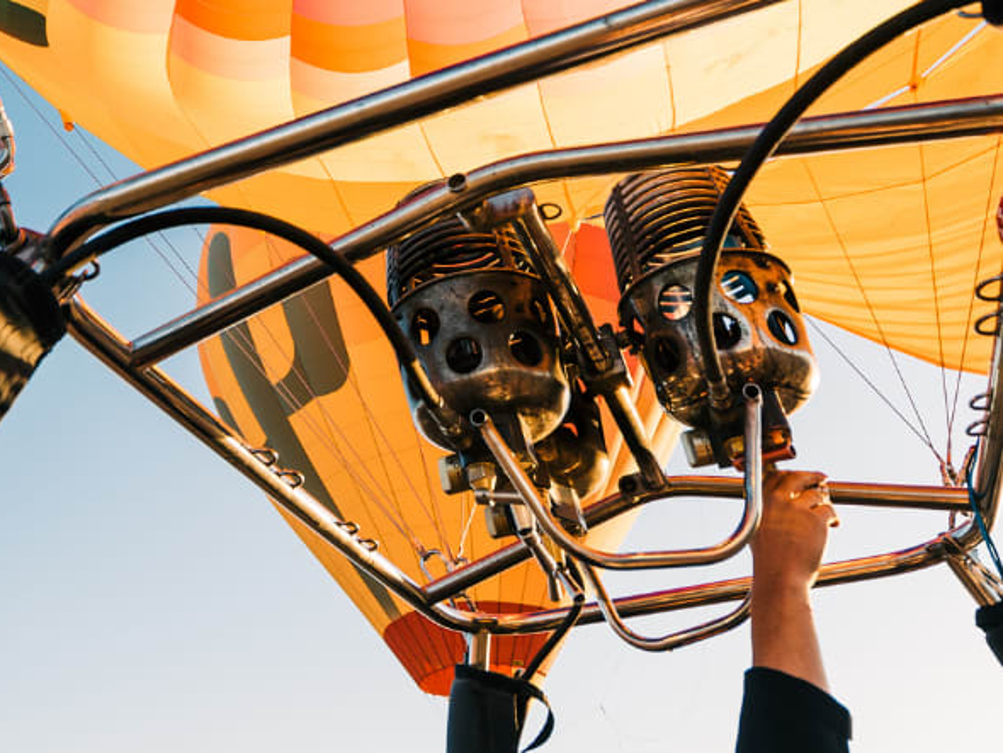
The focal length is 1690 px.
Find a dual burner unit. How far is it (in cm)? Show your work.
Pixel: (548, 368)
Opposite edges: (415, 344), (799, 320)
Span in pixels = √((799 - 415)² + (344 - 320)²) = 385 px
True span ≈ 46.6 cm
Depth = focal length × true span / span in pixels = 1690 × 46.6 / 385 = 204.6 cm
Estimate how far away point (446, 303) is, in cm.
204.3
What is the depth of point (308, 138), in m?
1.845
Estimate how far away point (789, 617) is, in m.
1.927
